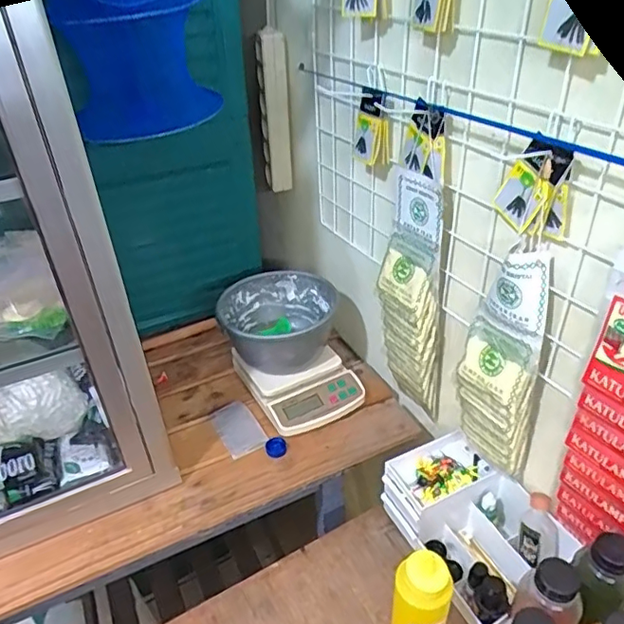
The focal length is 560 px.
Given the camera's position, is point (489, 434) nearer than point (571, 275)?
No

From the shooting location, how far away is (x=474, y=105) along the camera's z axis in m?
0.611

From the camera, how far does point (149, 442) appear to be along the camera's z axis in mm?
761

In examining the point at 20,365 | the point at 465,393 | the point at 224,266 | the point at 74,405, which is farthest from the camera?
the point at 224,266

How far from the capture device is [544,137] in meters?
0.533

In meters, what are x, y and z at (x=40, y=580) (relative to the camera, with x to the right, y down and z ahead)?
(-0.337, 0.333, 0.689)

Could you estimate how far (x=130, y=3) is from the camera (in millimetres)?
554

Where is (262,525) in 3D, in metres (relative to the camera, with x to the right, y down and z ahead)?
(-0.140, 0.600, 1.559)

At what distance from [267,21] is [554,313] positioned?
594 millimetres

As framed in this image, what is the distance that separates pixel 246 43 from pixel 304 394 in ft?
1.815

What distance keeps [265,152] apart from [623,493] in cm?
73.9

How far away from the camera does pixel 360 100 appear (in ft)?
2.476

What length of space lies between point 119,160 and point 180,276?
0.312 m

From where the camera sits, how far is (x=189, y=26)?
704 mm

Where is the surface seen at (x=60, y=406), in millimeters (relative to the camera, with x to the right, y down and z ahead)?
(-359, 135, 793)

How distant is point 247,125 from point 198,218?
234mm

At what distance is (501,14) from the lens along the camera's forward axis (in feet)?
1.778

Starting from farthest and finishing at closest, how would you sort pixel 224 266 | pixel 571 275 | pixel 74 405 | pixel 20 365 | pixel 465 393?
pixel 224 266 > pixel 74 405 > pixel 465 393 > pixel 20 365 > pixel 571 275

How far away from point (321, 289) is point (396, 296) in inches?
8.24

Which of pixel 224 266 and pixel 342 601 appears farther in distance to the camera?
pixel 224 266

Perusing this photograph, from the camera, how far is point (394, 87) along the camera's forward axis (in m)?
0.703

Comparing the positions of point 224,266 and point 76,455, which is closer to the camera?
point 76,455

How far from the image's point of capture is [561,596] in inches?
21.75
